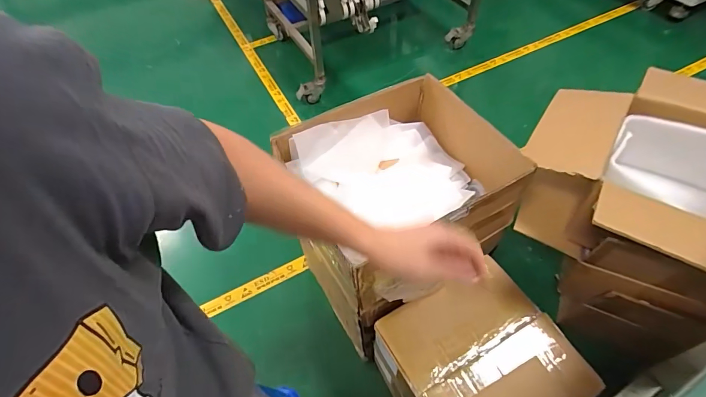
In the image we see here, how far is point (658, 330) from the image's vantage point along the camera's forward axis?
84.6 cm

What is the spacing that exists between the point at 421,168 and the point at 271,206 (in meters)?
0.543

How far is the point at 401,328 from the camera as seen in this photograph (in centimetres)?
75.6

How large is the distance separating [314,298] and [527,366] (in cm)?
58.0

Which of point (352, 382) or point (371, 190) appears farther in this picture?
point (352, 382)

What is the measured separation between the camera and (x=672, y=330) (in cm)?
82.2

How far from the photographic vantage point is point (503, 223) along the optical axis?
819mm

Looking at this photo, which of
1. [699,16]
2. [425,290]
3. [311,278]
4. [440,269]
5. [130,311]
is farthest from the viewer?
[699,16]

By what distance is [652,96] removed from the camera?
2.837 ft

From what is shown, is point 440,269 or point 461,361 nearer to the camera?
point 440,269

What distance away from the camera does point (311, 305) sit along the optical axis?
107.9cm

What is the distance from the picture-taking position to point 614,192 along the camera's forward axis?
0.672m

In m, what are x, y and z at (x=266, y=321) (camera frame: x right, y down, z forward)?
(-0.245, 0.350, 1.079)

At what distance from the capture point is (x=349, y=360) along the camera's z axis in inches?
39.32

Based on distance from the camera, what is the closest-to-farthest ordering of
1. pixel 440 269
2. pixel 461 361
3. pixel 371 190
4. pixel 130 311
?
pixel 130 311 < pixel 440 269 < pixel 461 361 < pixel 371 190

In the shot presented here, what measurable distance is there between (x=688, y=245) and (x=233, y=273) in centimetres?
105.5

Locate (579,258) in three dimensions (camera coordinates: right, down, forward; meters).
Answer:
(0.502, 0.132, 0.840)

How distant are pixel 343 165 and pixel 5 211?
736 mm

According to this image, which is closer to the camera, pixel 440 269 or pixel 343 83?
pixel 440 269

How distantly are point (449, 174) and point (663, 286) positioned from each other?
48.7cm

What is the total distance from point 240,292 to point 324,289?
27.5 centimetres

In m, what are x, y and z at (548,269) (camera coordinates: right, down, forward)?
(0.585, 0.213, 1.135)

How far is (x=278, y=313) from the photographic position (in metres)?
1.089
